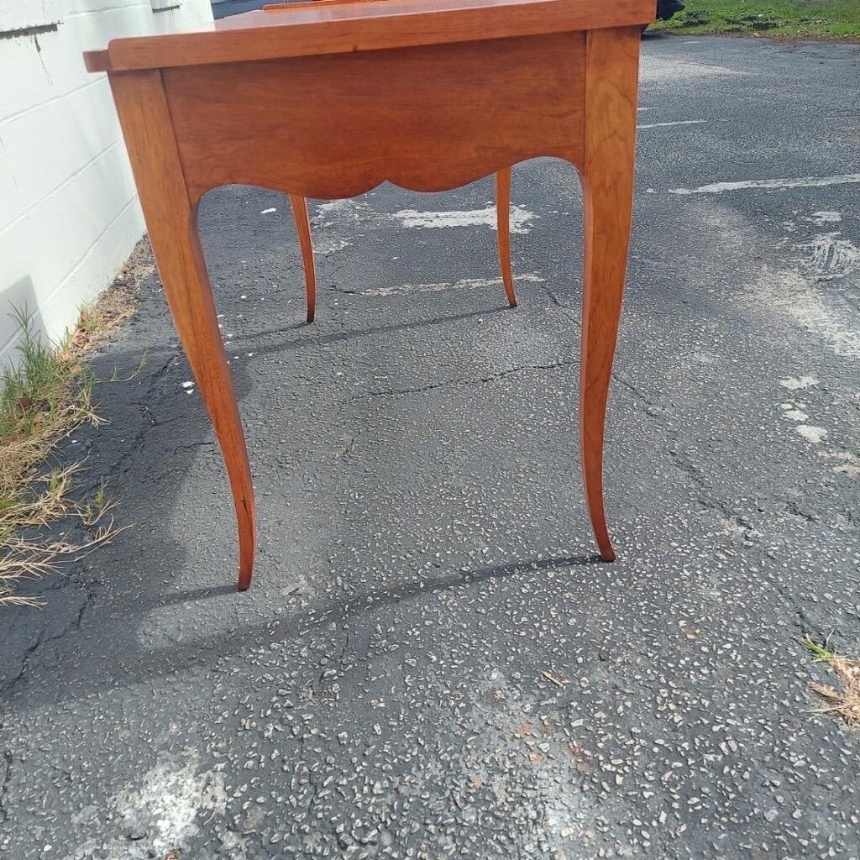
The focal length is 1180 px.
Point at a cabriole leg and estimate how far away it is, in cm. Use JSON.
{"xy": [187, 281], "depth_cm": 158.9}
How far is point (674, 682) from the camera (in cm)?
159.5
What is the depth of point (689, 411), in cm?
219.6
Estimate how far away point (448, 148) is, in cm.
150.7
